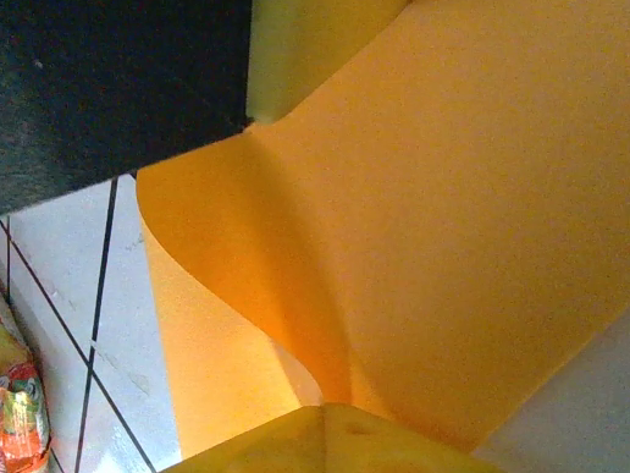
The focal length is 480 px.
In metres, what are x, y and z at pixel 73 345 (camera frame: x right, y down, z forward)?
(-0.107, 0.048, 0.211)

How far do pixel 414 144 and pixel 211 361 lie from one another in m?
0.08

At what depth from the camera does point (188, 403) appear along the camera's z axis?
135 millimetres

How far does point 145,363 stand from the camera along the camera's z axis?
0.537ft

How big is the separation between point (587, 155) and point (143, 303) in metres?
0.14

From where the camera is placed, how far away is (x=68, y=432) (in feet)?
0.78

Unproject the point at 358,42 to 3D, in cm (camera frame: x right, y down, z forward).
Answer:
(0.6, -2.7, 6.7)

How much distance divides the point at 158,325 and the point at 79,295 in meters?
0.06

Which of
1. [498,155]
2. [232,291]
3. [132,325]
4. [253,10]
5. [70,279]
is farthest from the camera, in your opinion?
[70,279]

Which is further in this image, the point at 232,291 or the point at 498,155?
the point at 232,291

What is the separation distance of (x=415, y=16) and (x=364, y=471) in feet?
0.23

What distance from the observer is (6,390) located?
0.688ft

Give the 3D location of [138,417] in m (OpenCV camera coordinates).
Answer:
(-0.065, 0.067, 0.175)

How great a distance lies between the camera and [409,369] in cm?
8.8

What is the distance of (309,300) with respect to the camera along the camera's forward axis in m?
0.10

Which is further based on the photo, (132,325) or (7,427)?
(7,427)

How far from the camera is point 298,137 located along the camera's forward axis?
9.6 centimetres

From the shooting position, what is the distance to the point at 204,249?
4.43 inches

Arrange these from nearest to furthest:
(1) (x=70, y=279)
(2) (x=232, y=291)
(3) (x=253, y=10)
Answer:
1. (3) (x=253, y=10)
2. (2) (x=232, y=291)
3. (1) (x=70, y=279)

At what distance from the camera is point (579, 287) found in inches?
2.62

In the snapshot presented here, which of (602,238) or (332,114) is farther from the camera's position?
(332,114)

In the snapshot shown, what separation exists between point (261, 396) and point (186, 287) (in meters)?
0.04

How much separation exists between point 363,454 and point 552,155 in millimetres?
50
